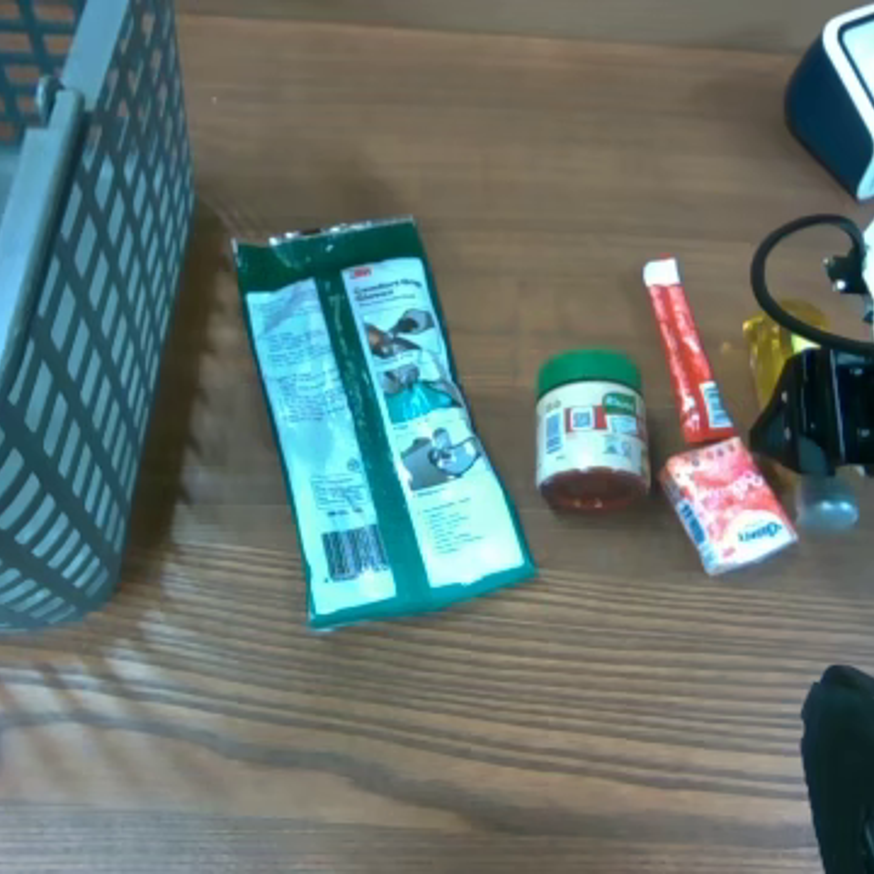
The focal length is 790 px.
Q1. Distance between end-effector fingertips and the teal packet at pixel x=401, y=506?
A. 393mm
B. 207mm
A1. A. 393mm

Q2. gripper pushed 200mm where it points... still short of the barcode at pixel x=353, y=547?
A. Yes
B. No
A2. A. Yes

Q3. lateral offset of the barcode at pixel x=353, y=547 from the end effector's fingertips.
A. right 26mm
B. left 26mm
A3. B. left 26mm

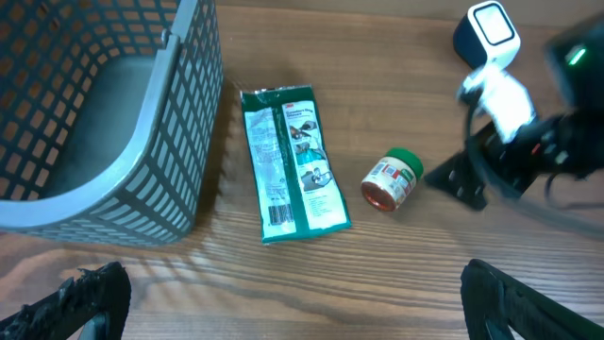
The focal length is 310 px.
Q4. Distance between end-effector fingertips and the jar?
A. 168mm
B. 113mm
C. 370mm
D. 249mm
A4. C. 370mm

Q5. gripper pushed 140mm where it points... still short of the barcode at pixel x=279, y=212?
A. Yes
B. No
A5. A. Yes

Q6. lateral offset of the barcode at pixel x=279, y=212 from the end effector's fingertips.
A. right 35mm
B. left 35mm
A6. B. left 35mm

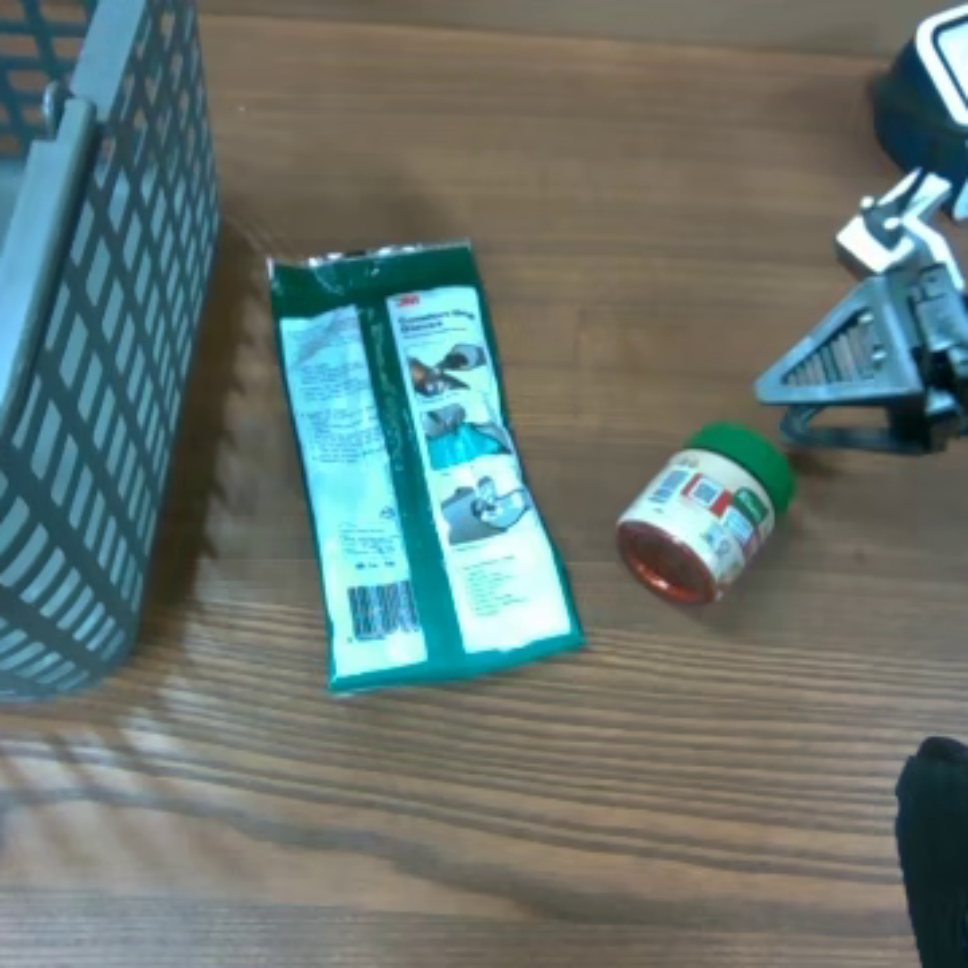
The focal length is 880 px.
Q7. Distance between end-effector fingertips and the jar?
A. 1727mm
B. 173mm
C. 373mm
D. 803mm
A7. C. 373mm

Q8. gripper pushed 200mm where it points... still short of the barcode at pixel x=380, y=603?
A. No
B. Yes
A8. B. Yes

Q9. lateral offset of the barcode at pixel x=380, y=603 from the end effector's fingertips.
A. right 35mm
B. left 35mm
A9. B. left 35mm

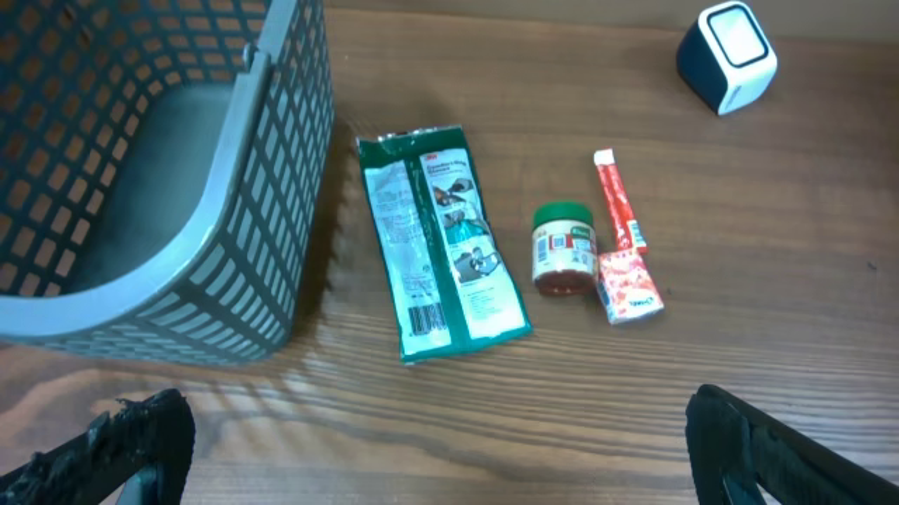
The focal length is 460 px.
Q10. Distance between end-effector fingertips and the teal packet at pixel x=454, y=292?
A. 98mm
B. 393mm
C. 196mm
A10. B. 393mm

